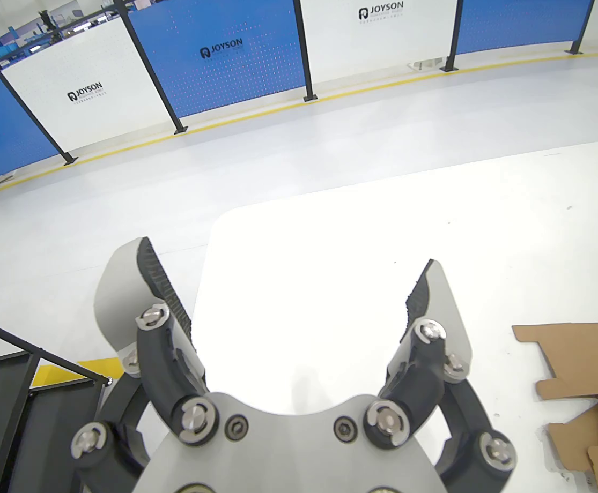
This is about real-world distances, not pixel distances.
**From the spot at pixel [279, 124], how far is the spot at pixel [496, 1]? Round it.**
Approximately 229 cm.

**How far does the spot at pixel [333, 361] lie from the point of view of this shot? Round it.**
Approximately 28 cm.

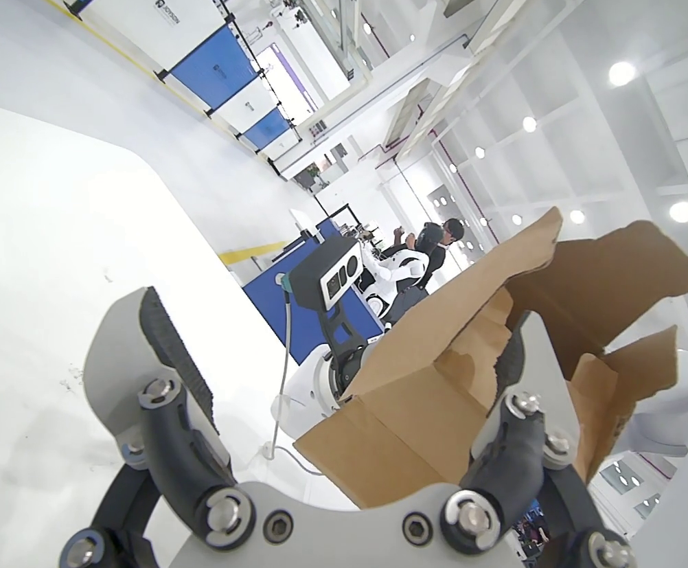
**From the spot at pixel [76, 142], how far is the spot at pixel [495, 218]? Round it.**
Approximately 758 cm.

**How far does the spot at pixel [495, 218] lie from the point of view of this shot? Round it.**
Approximately 701 cm.

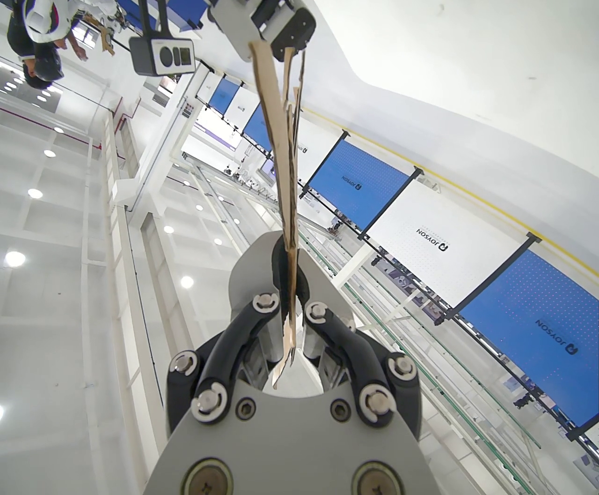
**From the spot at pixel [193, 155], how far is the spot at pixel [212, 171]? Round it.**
Approximately 75 cm.

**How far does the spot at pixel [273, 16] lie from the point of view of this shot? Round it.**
Approximately 22 cm.

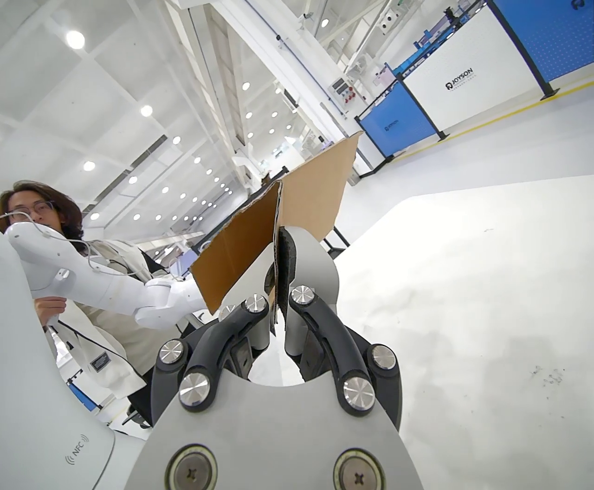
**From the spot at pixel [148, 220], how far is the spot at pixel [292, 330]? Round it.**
Approximately 597 cm.

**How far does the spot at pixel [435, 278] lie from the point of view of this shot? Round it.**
Approximately 37 cm.

